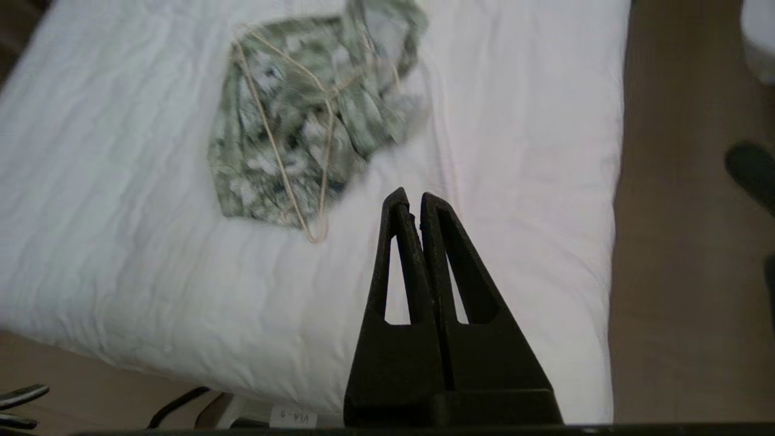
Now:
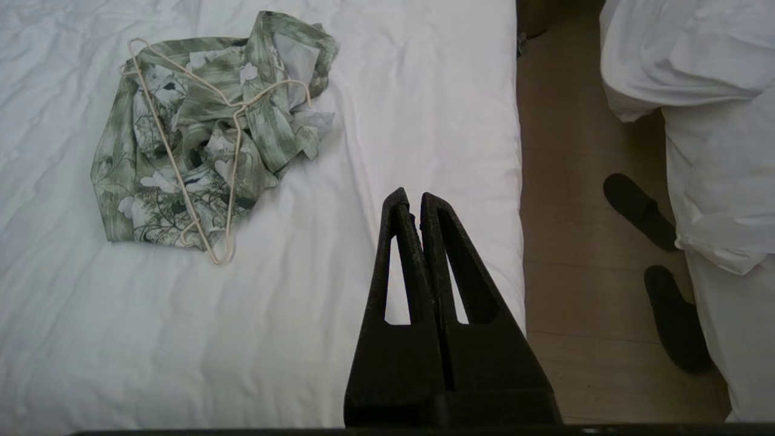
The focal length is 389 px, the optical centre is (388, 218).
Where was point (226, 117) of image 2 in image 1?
[320, 102]
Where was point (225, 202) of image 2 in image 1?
[319, 185]
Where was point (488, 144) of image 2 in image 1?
[585, 127]
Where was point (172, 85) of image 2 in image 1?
[272, 71]
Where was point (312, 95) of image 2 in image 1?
[400, 75]
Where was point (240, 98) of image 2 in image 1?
[332, 82]
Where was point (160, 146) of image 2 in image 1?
[262, 130]
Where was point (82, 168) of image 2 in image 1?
[200, 148]
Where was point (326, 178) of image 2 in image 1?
[412, 162]
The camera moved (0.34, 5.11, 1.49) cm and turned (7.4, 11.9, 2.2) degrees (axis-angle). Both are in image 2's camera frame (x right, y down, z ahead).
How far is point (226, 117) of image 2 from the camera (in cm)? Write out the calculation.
In image 1: (320, 102)
Lens distortion: small
Without the rotation = (320, 102) rotated by (-7.4, -11.9, -2.2) degrees = (232, 154)
Disparity in y = 154 - 117 = 37 px
Pixels from centre = 154 - 218 = -64 px
Depth = (focal length · move down - pixels from centre · move ahead) / disparity = (389 · 5.11 - (-64) · 1.49) / 37 = (1987.79 - (-95.36)) / 37 = 2083.15 / 37 = 56.3 cm
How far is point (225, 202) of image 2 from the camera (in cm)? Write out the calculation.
In image 1: (319, 185)
Lens distortion: small
Without the rotation = (319, 185) rotated by (-7.4, -11.9, -2.2) degrees = (231, 239)
Disparity in y = 239 - 202 = 37 px
Pixels from centre = 239 - 218 = 21 px
Depth = (focal length · move down - pixels from centre · move ahead) / disparity = (389 · 5.11 - 21 · 1.49) / 37 = (1987.79 - 31.29) / 37 = 1956.5 / 37 = 52.9 cm
